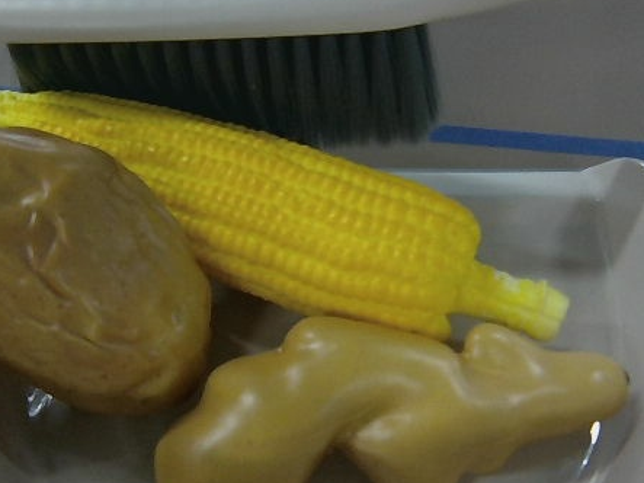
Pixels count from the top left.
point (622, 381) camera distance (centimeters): 18
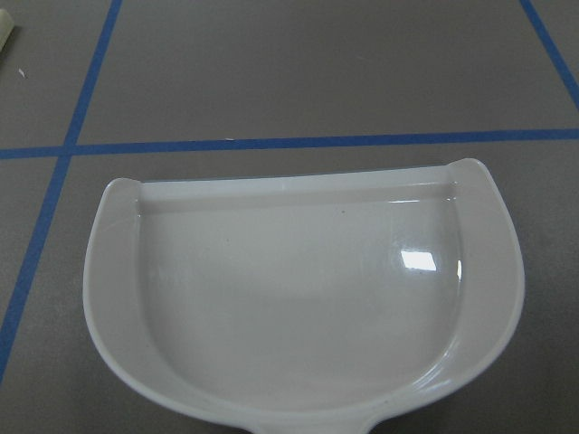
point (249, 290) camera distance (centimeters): 25
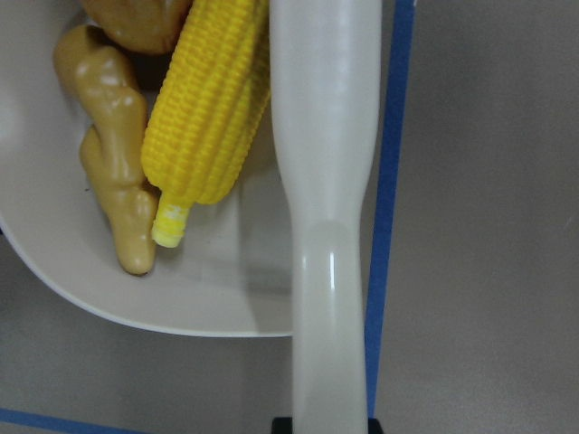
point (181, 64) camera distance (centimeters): 19
